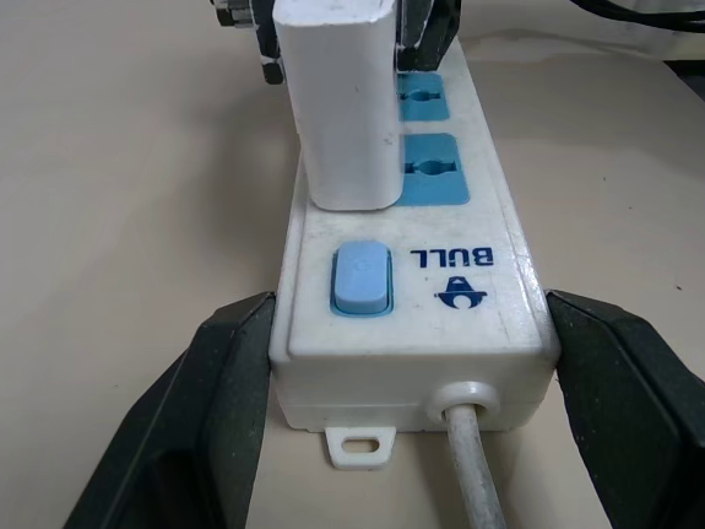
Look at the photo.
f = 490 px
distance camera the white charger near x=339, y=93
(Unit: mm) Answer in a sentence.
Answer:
The depth of the white charger near x=339, y=93 is 99 mm.
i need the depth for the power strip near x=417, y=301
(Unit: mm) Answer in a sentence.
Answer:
The z-distance from the camera to the power strip near x=417, y=301 is 101 mm.
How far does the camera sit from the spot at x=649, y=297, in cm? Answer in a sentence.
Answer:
From the lens, the spot at x=649, y=297 is about 13.7 cm away.
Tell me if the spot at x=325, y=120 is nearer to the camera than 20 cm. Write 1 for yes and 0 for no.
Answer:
1
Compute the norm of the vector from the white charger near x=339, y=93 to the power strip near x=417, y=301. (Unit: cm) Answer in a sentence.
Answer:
The straight-line distance between the white charger near x=339, y=93 and the power strip near x=417, y=301 is 4.5 cm.
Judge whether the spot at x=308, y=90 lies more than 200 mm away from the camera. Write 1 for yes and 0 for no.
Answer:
0
